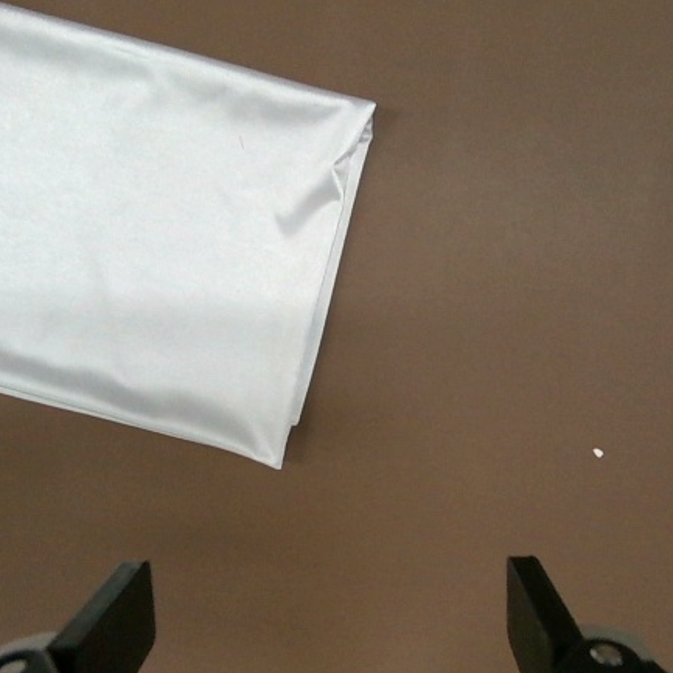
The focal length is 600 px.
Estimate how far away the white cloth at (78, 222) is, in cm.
55.5
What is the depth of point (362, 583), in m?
0.61
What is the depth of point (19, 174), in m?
0.55
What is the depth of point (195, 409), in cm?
57.2
